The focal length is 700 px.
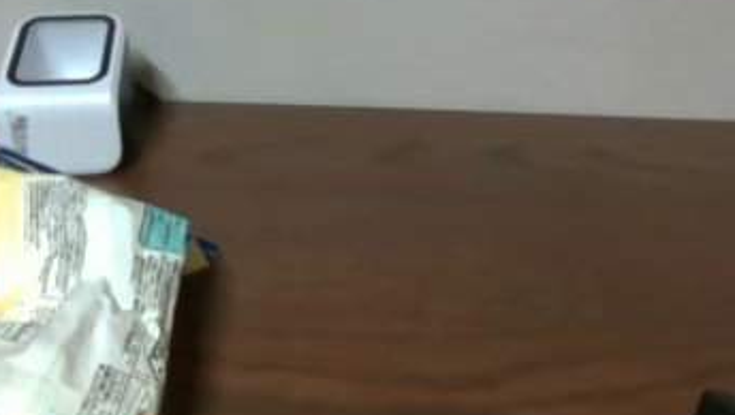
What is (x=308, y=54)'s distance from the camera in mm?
592

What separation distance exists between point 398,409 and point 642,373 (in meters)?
0.12

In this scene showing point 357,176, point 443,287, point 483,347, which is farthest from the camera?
point 357,176

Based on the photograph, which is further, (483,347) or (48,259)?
(483,347)

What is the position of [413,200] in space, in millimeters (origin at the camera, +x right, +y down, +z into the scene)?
(31, -5, 479)

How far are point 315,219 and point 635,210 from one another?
215 millimetres

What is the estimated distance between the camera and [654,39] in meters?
0.58

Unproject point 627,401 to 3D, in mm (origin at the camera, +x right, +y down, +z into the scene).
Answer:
(120, 90, 328)

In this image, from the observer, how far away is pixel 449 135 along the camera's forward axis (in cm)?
56.9

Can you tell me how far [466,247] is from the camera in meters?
0.43

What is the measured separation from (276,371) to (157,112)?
1.102 ft

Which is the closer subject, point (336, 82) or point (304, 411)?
point (304, 411)

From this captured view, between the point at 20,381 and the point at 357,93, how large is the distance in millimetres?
422

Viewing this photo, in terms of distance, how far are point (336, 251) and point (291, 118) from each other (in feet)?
0.65

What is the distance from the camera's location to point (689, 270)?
1.369 feet

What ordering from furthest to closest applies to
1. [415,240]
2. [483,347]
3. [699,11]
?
[699,11]
[415,240]
[483,347]

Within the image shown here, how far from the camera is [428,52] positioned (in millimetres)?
587

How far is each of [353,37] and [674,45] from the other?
26.1 cm

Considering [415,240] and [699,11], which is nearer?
[415,240]

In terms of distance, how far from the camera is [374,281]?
398 mm

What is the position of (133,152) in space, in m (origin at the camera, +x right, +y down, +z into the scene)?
(-0.182, -0.042, 0.528)

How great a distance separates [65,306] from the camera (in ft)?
0.93

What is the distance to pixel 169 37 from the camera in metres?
0.59
